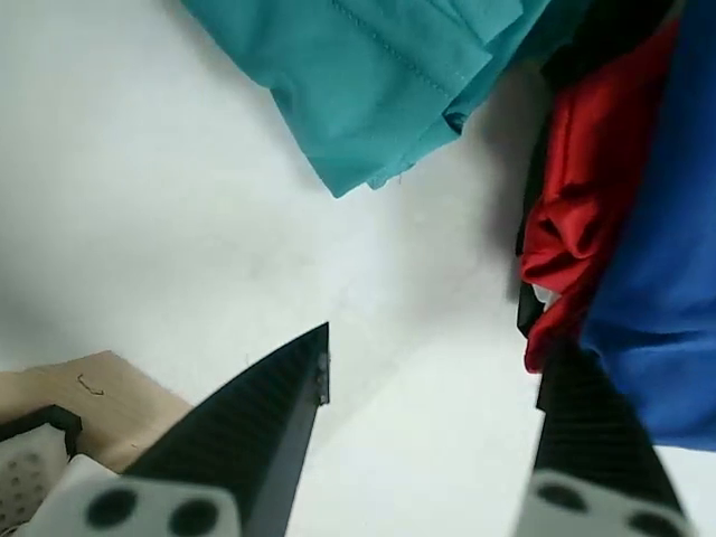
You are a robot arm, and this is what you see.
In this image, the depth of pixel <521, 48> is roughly 17.0 cm.
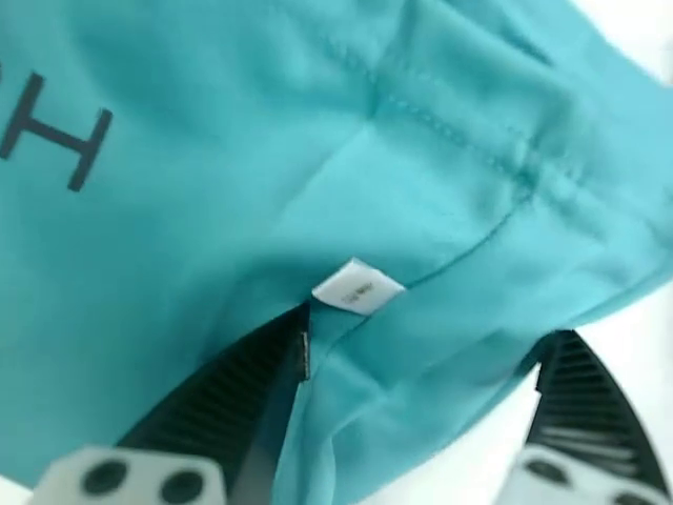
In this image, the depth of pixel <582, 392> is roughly 9.6 cm.
